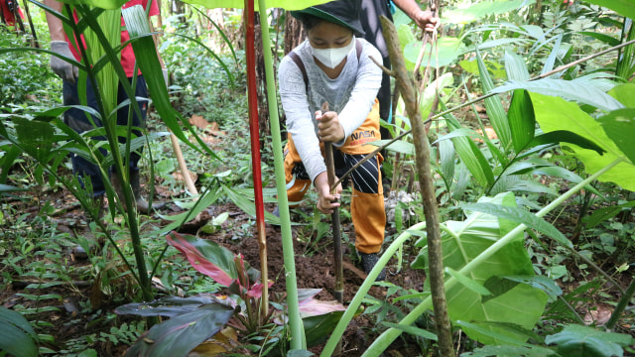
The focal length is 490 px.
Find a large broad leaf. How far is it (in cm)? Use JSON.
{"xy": [155, 72], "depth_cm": 126.7}
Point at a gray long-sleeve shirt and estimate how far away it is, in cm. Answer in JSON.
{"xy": [329, 90], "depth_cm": 236.8}
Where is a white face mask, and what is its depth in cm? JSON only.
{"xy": [333, 55], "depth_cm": 221.6}
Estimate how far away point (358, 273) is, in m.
2.180
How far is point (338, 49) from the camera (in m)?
2.216
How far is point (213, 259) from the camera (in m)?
1.563
